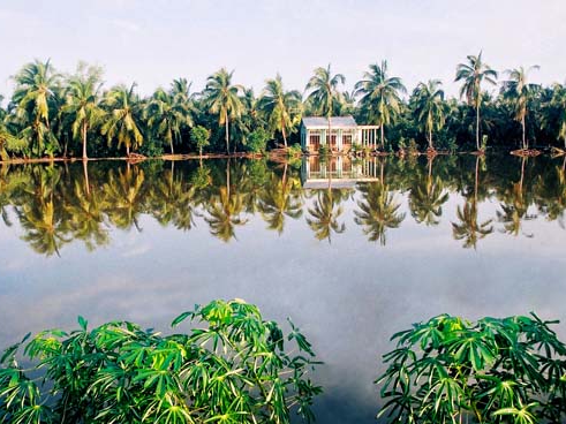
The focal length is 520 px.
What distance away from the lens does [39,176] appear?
83.4 ft

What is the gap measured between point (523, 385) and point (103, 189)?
61.3 feet

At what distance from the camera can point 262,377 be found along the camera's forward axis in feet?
11.7

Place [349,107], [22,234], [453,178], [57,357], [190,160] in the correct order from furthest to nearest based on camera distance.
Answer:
[349,107]
[190,160]
[453,178]
[22,234]
[57,357]

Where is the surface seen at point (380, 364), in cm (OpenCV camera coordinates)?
(92, 143, 486)

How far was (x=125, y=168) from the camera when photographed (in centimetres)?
2990

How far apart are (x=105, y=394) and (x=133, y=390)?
0.23 metres

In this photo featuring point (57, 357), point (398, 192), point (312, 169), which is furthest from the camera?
point (312, 169)

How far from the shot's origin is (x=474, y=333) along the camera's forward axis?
3.23m

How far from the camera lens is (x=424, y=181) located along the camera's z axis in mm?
21185

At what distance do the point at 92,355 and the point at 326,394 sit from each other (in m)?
1.97

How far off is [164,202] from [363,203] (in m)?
6.19

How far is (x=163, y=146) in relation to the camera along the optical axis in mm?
41822

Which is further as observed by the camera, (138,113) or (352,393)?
(138,113)

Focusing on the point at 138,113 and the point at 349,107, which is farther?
the point at 349,107

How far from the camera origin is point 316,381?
4599mm

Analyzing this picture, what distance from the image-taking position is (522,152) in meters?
38.4

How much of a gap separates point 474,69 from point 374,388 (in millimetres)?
39053

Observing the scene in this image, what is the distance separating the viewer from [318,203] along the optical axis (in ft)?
51.8

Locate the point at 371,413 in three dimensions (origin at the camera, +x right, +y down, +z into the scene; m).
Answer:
(0.71, 1.60, 4.11)

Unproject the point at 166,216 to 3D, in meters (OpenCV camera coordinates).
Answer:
(-3.10, 0.11, 13.96)

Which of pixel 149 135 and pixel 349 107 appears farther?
pixel 349 107

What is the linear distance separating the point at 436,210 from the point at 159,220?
24.0 ft
